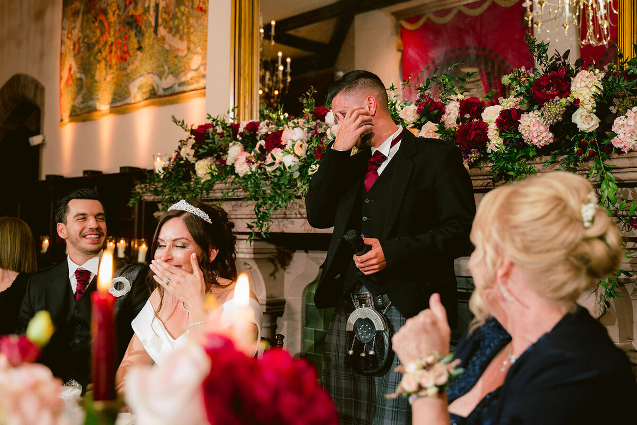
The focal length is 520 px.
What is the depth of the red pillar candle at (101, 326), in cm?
74.0
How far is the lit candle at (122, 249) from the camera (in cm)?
577.3
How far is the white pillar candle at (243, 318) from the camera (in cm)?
72.1
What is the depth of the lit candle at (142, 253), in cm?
491.0
